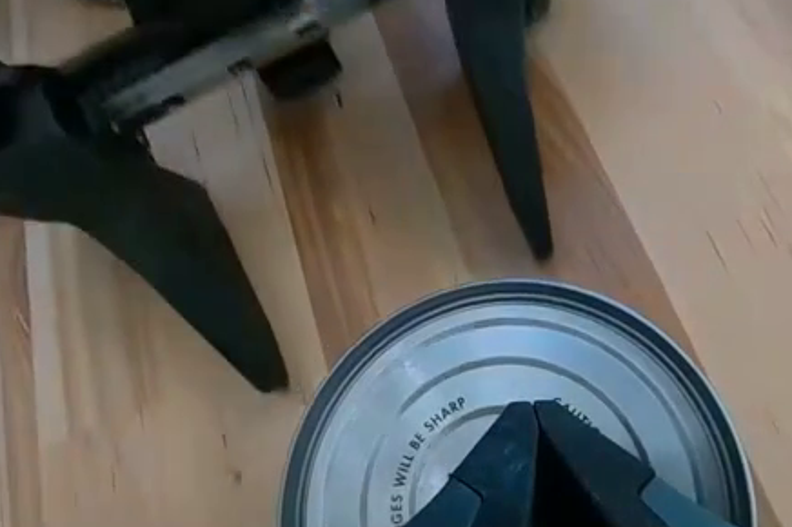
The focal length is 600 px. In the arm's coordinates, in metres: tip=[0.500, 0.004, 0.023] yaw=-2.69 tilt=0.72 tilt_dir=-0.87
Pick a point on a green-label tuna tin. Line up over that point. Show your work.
Green-label tuna tin: pixel (504, 342)
Where the gripper would land: (551, 448)
Offset right in the picture ≈ -0.008 m
Offset up in the picture ≈ 0.022 m
Picture right, in the arm's axes = (cos(yaw), sin(yaw)) = (cos(-2.69), sin(-2.69)) = (-0.900, -0.436)
Picture up, in the arm's axes = (-sin(yaw), cos(yaw)) = (0.436, -0.900)
Move = offset right · picture right + offset up · picture up = -0.008 · (-0.900, -0.436) + 0.022 · (0.436, -0.900) = (0.017, -0.016) m
New position = tip + move = (0.500, 0.004) + (0.017, -0.016) = (0.517, -0.012) m
Distance to move = √(0.017² + (-0.016)²) = 0.023 m
Lined up before moving (within 0.02 m)? 0.023 ≥ 0.02, so no
